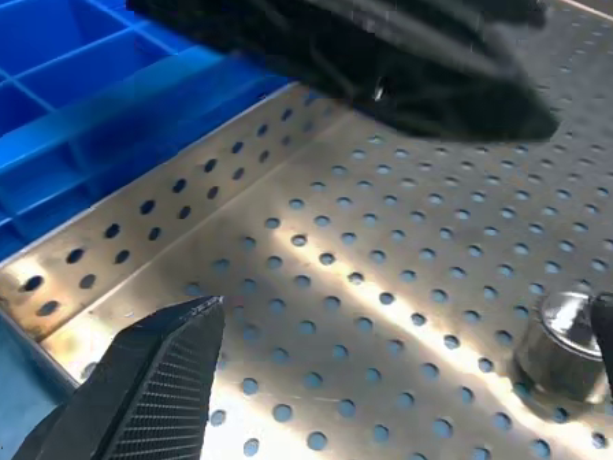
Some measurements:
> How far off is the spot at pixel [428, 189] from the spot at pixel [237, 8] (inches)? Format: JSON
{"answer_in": 6.3}
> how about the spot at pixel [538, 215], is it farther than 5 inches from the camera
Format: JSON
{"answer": true}
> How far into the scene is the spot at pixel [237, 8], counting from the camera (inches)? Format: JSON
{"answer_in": 4.3}
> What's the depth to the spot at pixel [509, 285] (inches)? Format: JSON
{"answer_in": 8.6}
